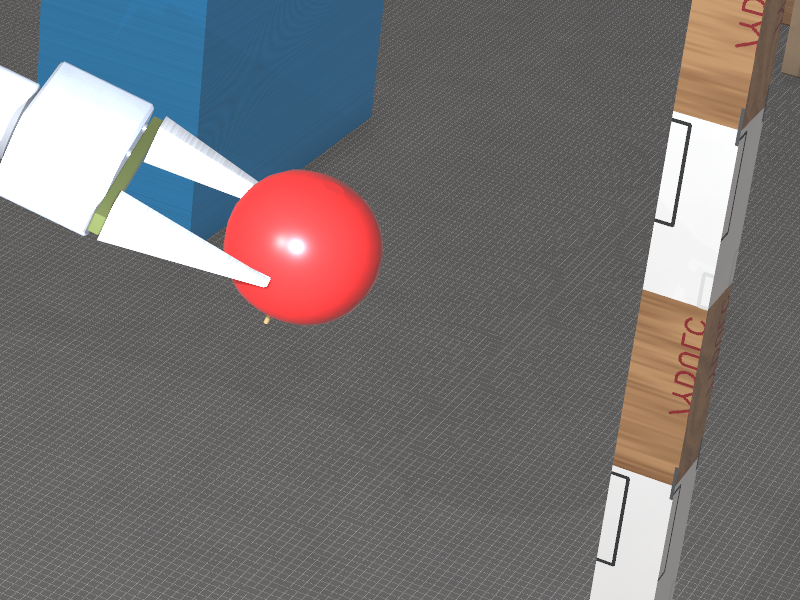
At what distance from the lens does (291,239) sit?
1218mm

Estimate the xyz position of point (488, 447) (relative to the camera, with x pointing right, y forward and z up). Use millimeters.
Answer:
(99, 2891, -164)

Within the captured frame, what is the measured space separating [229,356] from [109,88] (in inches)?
68.90

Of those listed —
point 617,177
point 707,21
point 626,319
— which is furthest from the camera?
point 617,177

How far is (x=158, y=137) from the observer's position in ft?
4.216

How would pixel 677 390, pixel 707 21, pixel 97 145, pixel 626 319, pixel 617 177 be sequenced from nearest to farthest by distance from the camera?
pixel 97 145, pixel 707 21, pixel 677 390, pixel 626 319, pixel 617 177

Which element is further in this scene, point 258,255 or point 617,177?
point 617,177

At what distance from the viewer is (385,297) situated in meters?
3.169

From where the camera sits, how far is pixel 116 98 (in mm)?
1259

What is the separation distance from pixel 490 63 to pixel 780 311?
2.518 feet

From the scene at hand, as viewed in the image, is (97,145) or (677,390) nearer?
(97,145)

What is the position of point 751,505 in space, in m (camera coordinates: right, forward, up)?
(0.385, 2.843, -0.225)

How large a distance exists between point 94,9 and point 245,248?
1.945 m

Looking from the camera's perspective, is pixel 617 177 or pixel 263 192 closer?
pixel 263 192

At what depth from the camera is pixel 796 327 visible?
3.212 metres

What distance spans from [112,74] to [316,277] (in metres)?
1.971

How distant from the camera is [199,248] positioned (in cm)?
120.7

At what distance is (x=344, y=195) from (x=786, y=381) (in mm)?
1921

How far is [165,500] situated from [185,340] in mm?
338

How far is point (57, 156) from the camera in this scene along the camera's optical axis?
120.6 cm

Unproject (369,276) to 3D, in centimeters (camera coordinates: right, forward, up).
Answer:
(-1.5, 124.0, 1.1)

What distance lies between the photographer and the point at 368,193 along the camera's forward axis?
3.411m

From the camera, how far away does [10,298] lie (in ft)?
10.073
